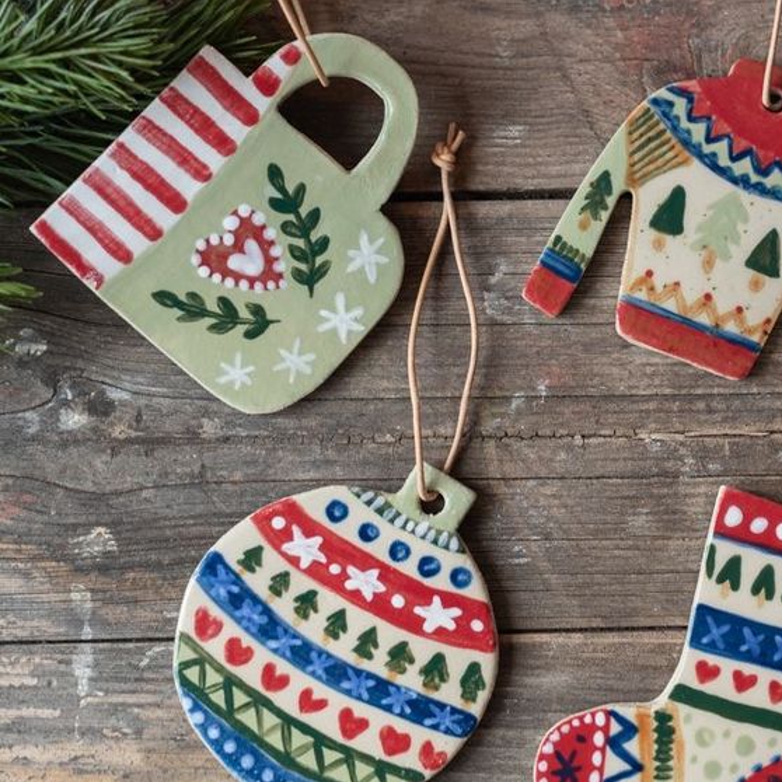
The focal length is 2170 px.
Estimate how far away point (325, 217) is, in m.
0.533
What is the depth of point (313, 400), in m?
0.539
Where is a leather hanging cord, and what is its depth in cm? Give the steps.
Location: (418, 311)
Endpoints: (426, 502), (451, 125)
Apparent size = sqrt((451 - 426)^2 + (502 - 125)^2) = 378 px
Actual size: about 9.4 cm
Depth = focal length * actual size / apparent size = 2170 * 9.4 / 378 = 54.0 cm
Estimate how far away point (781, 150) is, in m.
0.544
